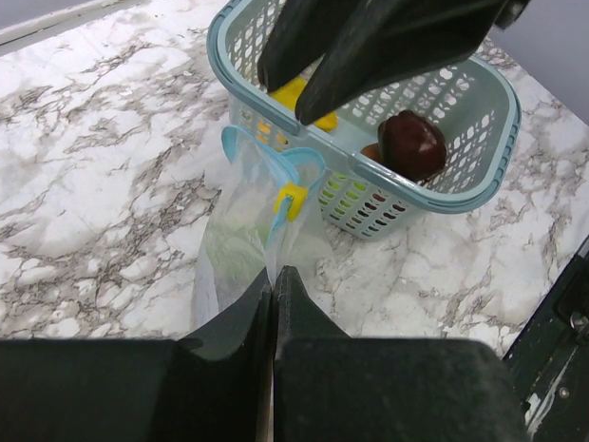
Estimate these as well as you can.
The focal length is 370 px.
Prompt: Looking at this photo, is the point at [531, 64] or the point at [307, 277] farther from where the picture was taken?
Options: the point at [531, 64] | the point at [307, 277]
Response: the point at [531, 64]

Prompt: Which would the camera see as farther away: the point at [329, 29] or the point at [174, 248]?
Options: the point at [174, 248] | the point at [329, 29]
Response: the point at [174, 248]

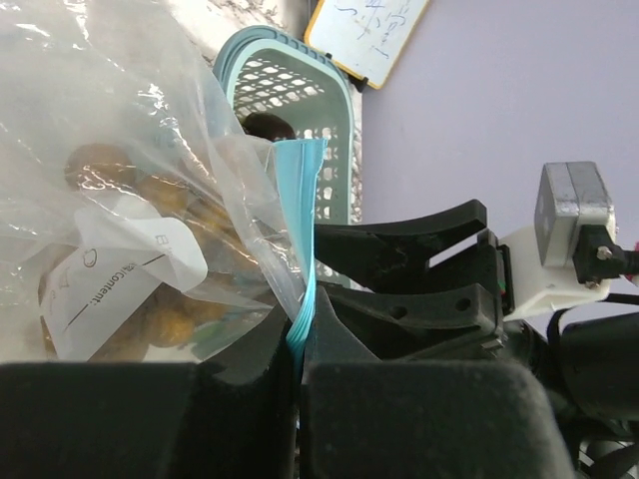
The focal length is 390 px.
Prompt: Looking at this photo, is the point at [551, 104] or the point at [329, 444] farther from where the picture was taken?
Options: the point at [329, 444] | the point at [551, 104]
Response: the point at [551, 104]

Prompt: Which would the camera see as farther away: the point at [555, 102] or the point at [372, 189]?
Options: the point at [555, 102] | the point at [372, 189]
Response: the point at [372, 189]

